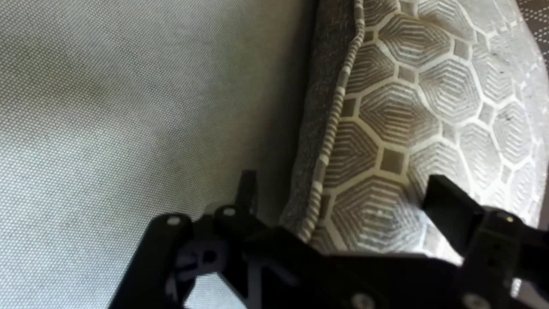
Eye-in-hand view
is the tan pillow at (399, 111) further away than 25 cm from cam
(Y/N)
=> N
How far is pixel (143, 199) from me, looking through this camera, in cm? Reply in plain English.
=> From the viewpoint of this photo, pixel (143, 199) is 19.1 cm away.
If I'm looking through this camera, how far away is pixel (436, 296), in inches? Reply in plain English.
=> The z-distance from the camera to pixel (436, 296) is 3.2 in.
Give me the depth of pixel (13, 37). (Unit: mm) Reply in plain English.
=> The camera is separated from pixel (13, 37) by 158 mm.
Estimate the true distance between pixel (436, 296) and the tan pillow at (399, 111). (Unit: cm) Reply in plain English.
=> The distance separating pixel (436, 296) and the tan pillow at (399, 111) is roughly 12.0 cm.
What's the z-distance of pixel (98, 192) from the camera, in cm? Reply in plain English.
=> Pixel (98, 192) is at a depth of 17.4 cm.
